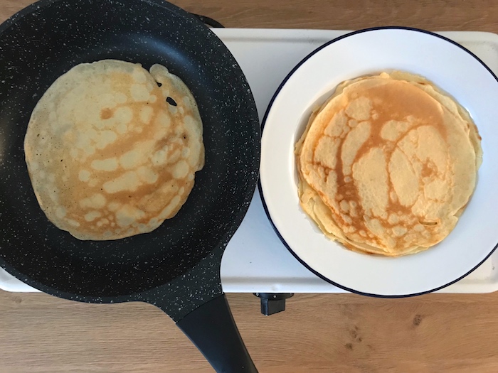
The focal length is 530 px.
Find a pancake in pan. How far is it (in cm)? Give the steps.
Position in the image: (114, 149)
Opposite edges: (54, 223), (172, 75)
Apparent size = sqrt((172 - 54)^2 + (223 - 75)^2) = 189 px
Real size: about 18.5 cm
Distance from the camera = focal length * real size / apparent size = 530 * 18.5 / 189 = 51.9 cm
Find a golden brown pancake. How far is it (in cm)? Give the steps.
Position in the image: (388, 164)
Opposite edges: (318, 225), (457, 104)
Apparent size = sqrt((457 - 318)^2 + (225 - 104)^2) = 184 px
Real size: about 17.5 cm
Distance from the camera = focal length * real size / apparent size = 530 * 17.5 / 184 = 50.4 cm
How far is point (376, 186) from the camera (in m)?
0.501
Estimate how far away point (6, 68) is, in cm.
50.2
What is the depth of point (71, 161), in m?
0.517
